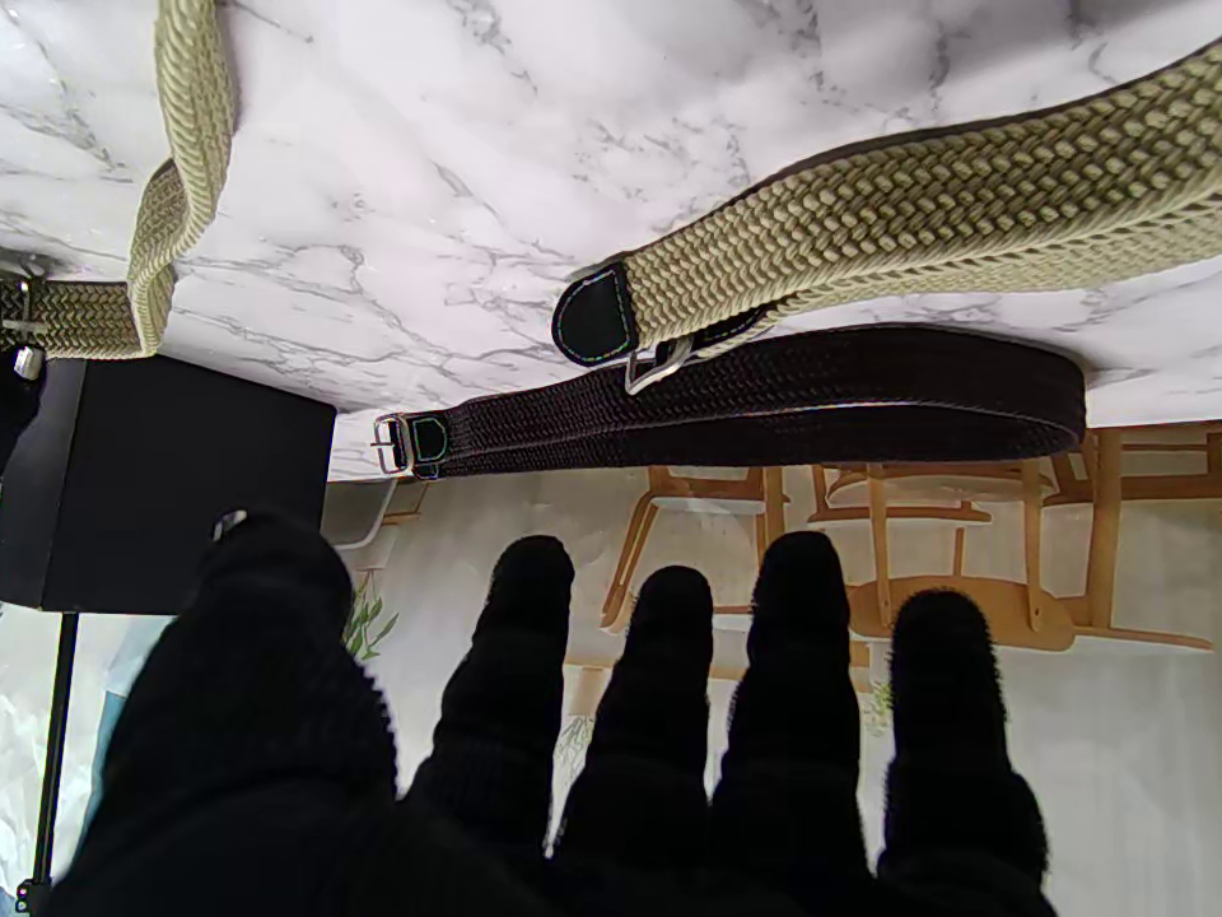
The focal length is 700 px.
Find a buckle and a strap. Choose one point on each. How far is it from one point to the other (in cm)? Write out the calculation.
Buckle: at (401, 443), depth ≈ 48.8 cm
Strap: at (876, 392), depth ≈ 28.7 cm
Offset in the image plane ≈ 25.7 cm
Depth offset = 48.8 - 28.7 = 20.1 cm
Total distance = √(offset in the image plane² + depth offset²) = √(25.7² + 20.1²) = 32.6 cm
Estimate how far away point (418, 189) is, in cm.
21.6
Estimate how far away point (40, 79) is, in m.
0.177
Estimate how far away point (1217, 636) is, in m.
0.534
